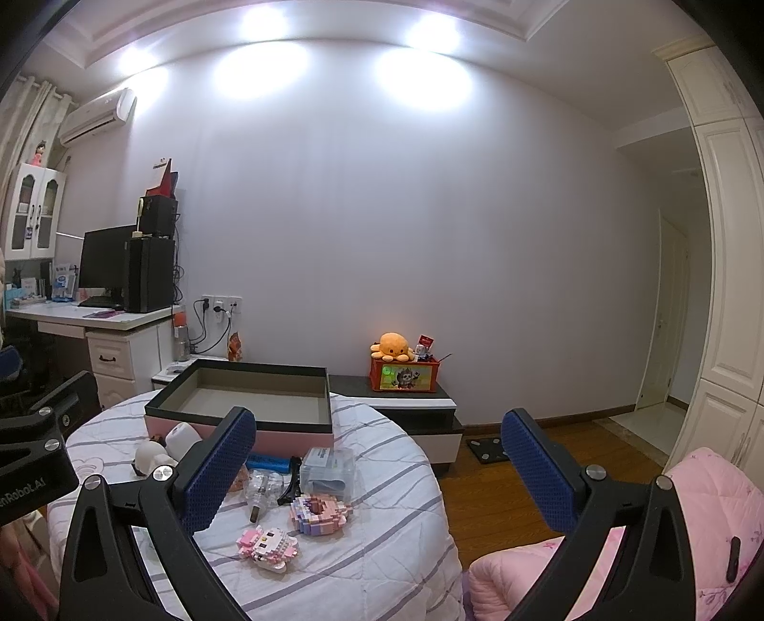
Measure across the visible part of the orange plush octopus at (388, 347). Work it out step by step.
True size ~ 18.9 cm
Edges: (371, 347), (408, 347)
Size in pixels = 408 - 371 = 37 px
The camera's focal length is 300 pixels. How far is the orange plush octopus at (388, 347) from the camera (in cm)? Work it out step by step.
Distance = focal length * true size / size in pixels = 300 * 18.9 / 37 = 153.2 cm
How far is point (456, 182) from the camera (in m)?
1.491
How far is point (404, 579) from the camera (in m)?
0.192
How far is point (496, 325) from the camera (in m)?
1.681
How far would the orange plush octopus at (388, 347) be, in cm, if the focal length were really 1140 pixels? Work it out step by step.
Distance = focal length * true size / size in pixels = 1140 * 18.9 / 37 = 582.3 cm
